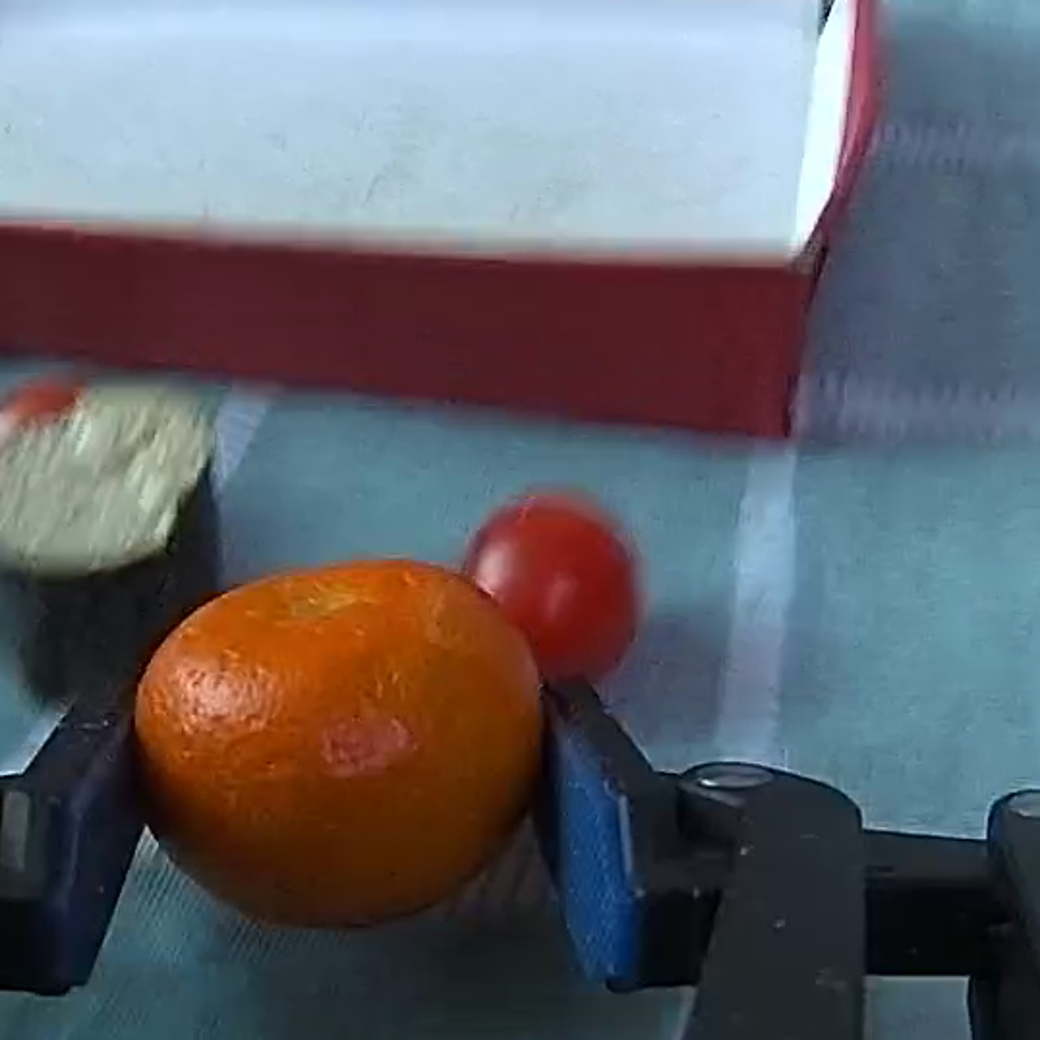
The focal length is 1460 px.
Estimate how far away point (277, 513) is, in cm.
23.0
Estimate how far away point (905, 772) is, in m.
0.169
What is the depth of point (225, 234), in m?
0.238
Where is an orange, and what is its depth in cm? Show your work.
Pixel: (335, 729)
Edges: (321, 568), (361, 923)
Span in pixels = sqrt((361 - 321)^2 + (923 - 568)^2) = 357 px
Physical span ≈ 3.2 cm
Depth = focal length * physical span / span in pixels = 1460 * 3.2 / 357 = 13.1 cm
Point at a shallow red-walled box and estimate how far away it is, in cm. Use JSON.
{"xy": [443, 153], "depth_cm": 33.1}
